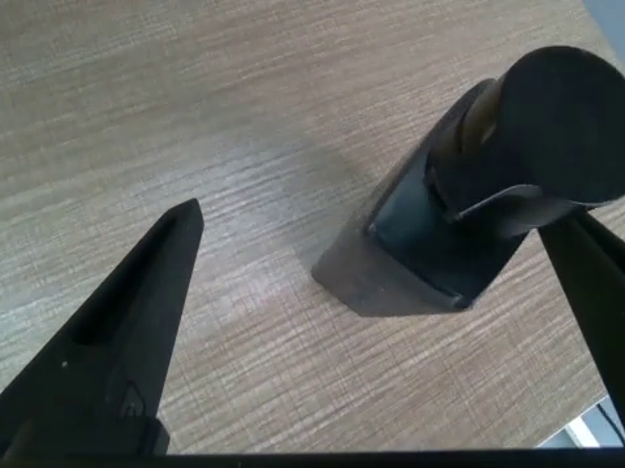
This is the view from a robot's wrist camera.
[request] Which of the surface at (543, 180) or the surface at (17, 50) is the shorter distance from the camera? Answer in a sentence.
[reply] Of the surface at (543, 180) and the surface at (17, 50), the one in front from the camera's view is the surface at (543, 180).
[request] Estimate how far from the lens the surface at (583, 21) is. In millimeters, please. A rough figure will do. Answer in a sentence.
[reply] From the look of it, the surface at (583, 21) is 255 millimeters from the camera.
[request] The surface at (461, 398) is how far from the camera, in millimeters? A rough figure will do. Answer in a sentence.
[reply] The camera sees the surface at (461, 398) at a depth of 196 millimeters.
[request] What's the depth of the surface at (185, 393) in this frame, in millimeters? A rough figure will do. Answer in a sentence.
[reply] The camera sees the surface at (185, 393) at a depth of 178 millimeters.
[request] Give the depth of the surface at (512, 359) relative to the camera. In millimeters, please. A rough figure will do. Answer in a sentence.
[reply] From the viewpoint of this photo, the surface at (512, 359) is 204 millimeters away.
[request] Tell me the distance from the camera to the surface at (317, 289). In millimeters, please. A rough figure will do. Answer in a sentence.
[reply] Measured from the camera, the surface at (317, 289) is 195 millimeters away.
